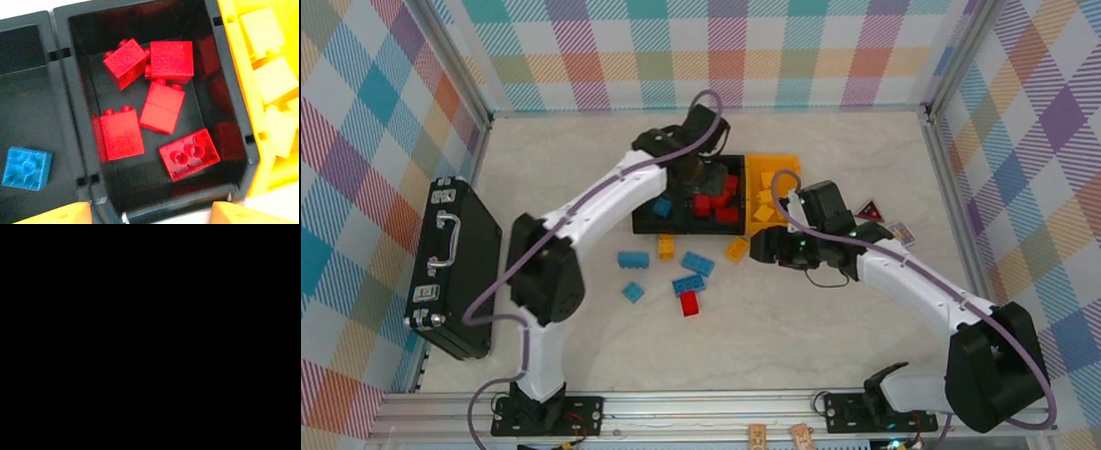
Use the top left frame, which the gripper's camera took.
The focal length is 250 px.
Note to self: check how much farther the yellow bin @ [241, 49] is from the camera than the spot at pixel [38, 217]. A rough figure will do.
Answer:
About 4 inches.
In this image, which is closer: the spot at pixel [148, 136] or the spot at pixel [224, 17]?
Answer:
The spot at pixel [224, 17].
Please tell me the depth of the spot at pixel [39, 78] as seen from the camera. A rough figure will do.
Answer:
About 10 inches.
